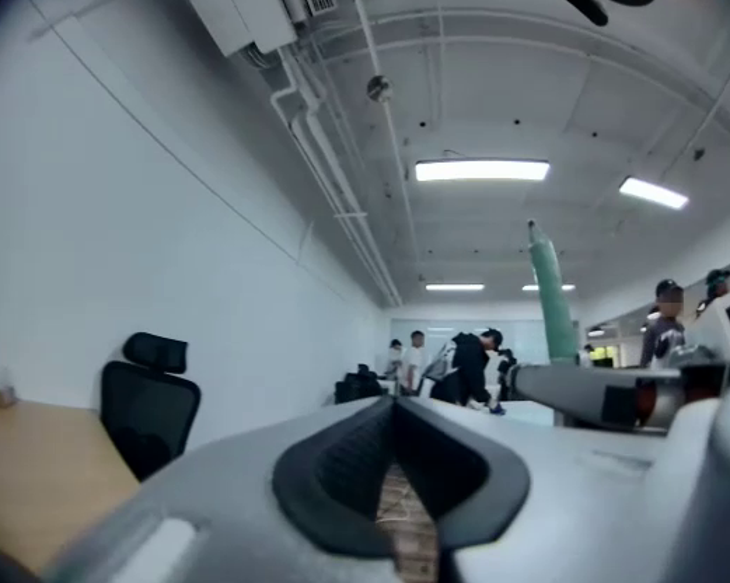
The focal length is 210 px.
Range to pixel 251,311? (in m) about 1.64 metres
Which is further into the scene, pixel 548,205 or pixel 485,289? pixel 485,289
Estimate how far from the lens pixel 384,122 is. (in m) about 1.99 metres
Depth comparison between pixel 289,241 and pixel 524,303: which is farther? pixel 524,303
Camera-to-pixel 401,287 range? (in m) about 5.55 metres
